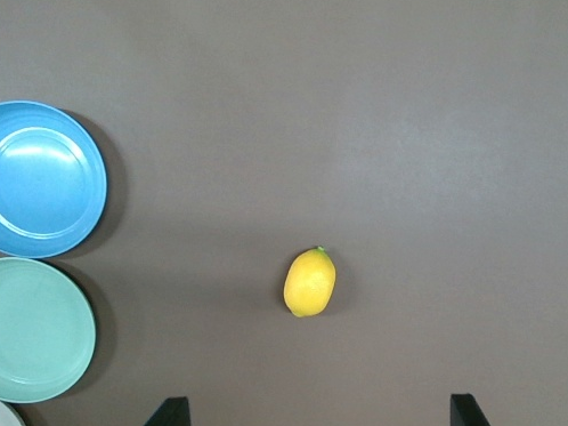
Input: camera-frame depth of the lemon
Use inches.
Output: Looks like 21.4 in.
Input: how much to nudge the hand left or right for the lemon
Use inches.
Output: 1.4 in to the left.
